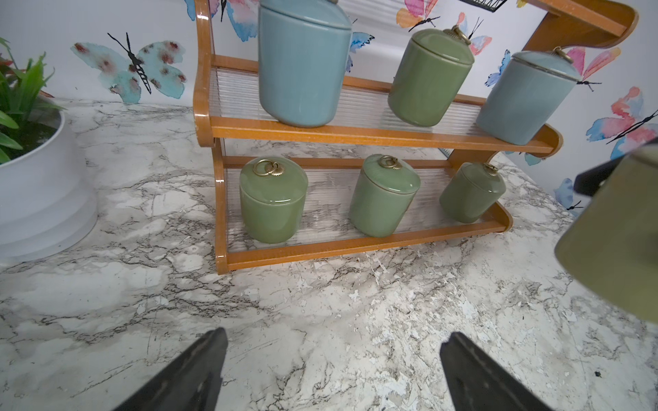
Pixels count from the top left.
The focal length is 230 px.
(1) The yellow-green canister @ (437, 62) is the target. Which way does the blue canister @ (305, 29) have to move in the image to reach it, right or left?
a: left
b: right
Solution: b: right
(2) In the image, should the green canister @ (387, 187) move up or down to reach the blue canister @ (305, 29)?
a: down
b: up
Solution: b: up
(3) Looking at the frame, which way is the yellow-green canister @ (437, 62) from the green canister @ (387, 187), up or down?
a: up
b: down
Solution: a: up
(4) Looking at this image, is the yellow-green canister @ (437, 62) narrow enough for a gripper whose fingers open to 0.14 m?
a: No
b: Yes
Solution: b: Yes
(5) Does moving the yellow-green canister @ (437, 62) to where the blue canister @ (305, 29) is mean moving it farther from the camera or closer to the camera?
a: farther
b: closer
Solution: b: closer
